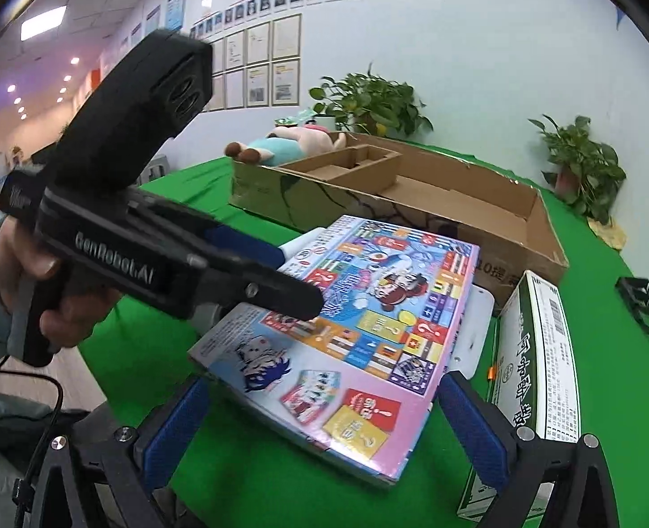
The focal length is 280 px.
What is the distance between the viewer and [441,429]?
0.135 meters

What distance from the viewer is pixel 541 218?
307 mm

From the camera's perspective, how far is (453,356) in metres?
0.155

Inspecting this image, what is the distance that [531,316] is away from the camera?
0.140 m

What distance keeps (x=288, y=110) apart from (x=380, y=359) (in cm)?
171.9

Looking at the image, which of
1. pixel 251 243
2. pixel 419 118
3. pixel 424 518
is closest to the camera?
pixel 424 518

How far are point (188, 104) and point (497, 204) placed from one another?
0.527m

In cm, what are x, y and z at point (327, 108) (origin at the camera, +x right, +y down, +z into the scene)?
(1.3, -69.4, 108.6)

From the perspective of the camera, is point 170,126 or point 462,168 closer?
point 170,126

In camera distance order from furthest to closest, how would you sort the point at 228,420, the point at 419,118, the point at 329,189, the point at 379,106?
the point at 419,118 > the point at 379,106 > the point at 329,189 > the point at 228,420

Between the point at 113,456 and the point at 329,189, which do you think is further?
the point at 329,189

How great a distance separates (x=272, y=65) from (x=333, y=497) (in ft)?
6.307

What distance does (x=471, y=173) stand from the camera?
460 millimetres

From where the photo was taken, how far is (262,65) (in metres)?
1.424

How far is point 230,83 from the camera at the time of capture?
1.635m

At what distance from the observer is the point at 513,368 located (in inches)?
5.15

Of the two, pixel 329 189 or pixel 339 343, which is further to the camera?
pixel 329 189

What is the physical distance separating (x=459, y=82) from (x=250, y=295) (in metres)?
1.312

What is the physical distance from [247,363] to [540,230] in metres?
0.380

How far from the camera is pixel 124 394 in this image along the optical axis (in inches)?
5.48

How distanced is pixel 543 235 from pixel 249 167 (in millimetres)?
383

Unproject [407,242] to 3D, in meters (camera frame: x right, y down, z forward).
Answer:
(0.064, -0.017, 0.206)

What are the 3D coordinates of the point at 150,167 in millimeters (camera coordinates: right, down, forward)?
(-1746, -1028, 2271)
